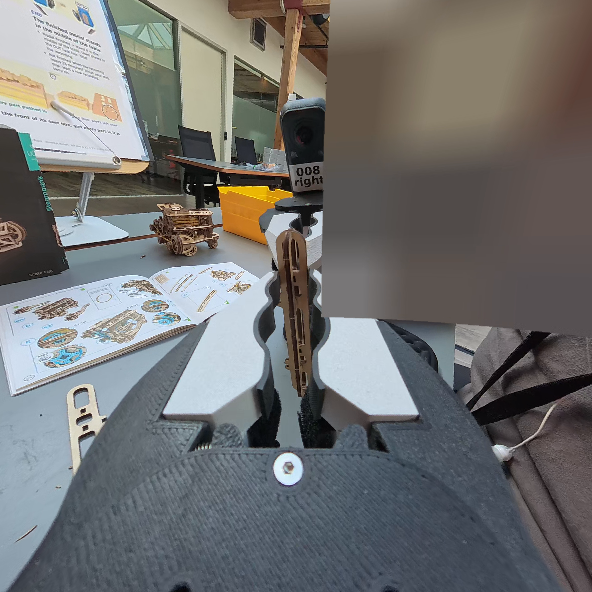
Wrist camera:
sensor-to-finished wooden model car @ (184,230) distance (cm) = 44
sensor-to-loose wooden strip @ (81,416) distance (cm) = 18
measured depth of the open instruction booklet @ (102,317) (cm) = 27
the yellow bin @ (253,208) depth estimate (cm) = 56
est. distance the open instruction booklet @ (102,317) to the spot at pixel (31,339) (cm) = 6
